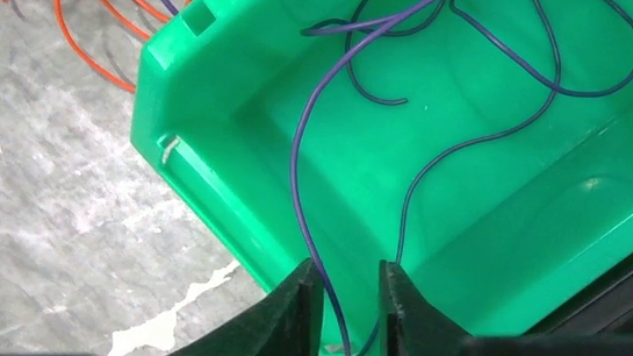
Please estimate the fingertips' distance from the green bin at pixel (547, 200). 0.076 m
